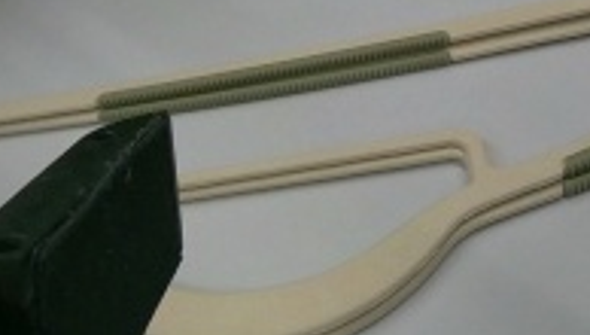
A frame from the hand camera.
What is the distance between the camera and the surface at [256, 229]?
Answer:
23.2 cm.
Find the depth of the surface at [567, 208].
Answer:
20.3 cm.
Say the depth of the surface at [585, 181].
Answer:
20.4 cm.
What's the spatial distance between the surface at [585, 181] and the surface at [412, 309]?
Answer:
6.9 cm.
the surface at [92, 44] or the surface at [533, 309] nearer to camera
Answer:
The surface at [533, 309].
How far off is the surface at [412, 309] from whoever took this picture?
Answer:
19.8 cm.
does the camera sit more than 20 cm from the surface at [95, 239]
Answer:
No.
